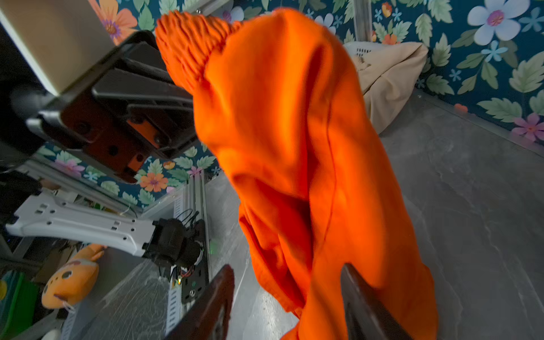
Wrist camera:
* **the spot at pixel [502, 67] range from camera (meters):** 0.368
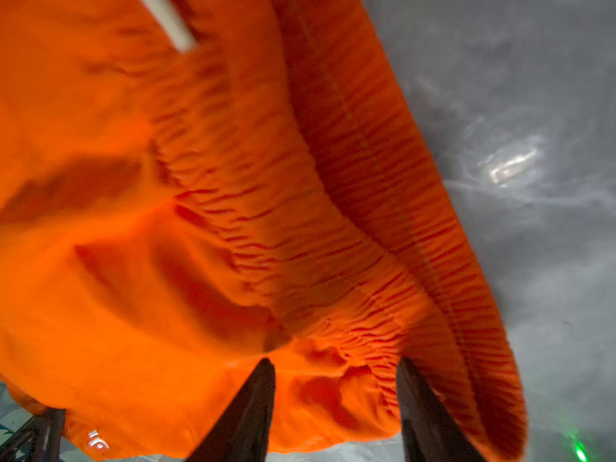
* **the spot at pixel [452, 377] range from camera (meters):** 0.082
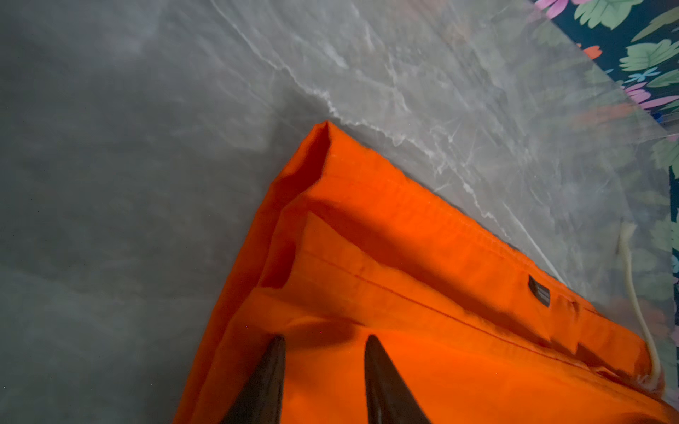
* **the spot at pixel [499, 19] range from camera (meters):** 0.187
